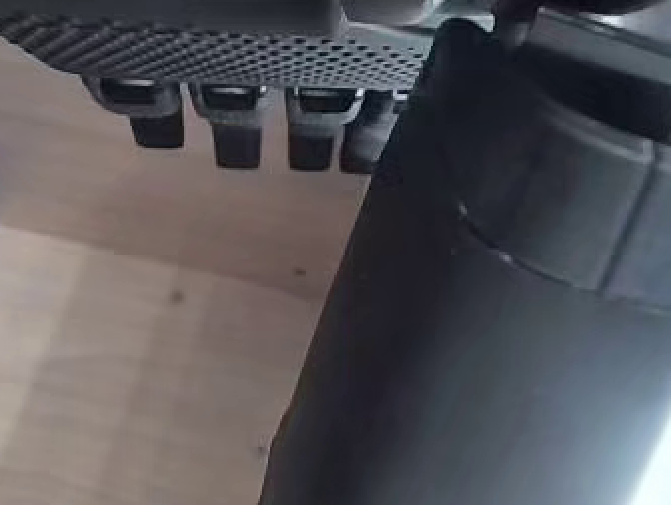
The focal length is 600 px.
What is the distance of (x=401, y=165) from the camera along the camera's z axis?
0.06 metres

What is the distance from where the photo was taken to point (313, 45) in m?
0.08

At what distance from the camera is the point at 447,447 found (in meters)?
0.05

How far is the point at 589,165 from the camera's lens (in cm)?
4.5

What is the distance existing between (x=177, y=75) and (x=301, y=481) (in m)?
0.06

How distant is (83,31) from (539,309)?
0.06 meters

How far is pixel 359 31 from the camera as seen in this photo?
3.05 inches

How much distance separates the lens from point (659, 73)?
47mm

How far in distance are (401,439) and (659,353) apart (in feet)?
0.08

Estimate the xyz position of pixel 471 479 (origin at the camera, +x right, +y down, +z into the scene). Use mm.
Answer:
(12, 21, 54)

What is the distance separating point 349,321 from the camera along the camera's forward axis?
0.06m

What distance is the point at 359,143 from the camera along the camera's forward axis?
156 millimetres

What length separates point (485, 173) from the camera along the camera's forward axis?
0.162 ft

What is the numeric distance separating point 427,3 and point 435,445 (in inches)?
1.53

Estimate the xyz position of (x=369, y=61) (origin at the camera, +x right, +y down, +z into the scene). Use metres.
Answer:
(0.005, -0.028, 0.088)

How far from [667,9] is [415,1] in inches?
0.75

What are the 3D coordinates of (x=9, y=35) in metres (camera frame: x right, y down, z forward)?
(-0.040, -0.027, 0.073)
